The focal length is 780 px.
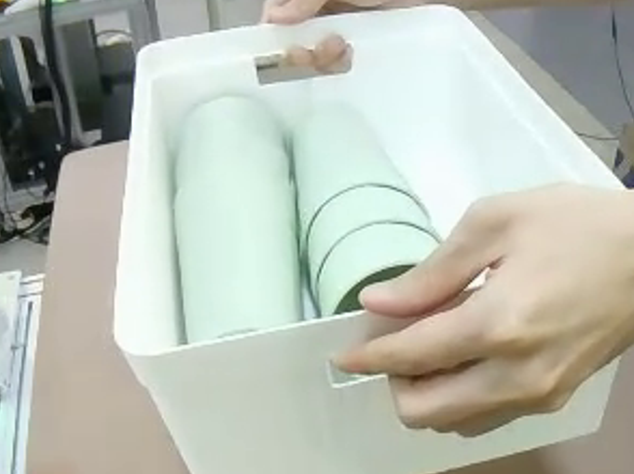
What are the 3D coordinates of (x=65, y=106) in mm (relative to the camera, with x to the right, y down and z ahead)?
(-816, -432, 2426)

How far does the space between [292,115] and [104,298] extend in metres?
0.31

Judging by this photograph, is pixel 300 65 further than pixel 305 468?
Yes

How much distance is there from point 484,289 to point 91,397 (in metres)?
0.51

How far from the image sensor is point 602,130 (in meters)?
2.90

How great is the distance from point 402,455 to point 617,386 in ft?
1.02

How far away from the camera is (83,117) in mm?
2673

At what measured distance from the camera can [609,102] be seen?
3085mm

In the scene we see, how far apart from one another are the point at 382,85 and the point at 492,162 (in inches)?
5.53

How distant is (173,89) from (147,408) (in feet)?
0.94

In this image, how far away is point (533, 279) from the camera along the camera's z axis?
0.30 metres

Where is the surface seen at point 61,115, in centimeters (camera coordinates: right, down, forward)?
(-83.8, -40.8, 244.8)

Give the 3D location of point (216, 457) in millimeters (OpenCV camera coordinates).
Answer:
(-58, 121, 419)

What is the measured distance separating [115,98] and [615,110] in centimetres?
197.1

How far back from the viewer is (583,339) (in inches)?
12.00

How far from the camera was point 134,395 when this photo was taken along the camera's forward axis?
0.71m

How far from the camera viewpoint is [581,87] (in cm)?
319.7

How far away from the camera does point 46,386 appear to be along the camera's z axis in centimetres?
73.0

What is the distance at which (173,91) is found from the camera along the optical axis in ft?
2.15
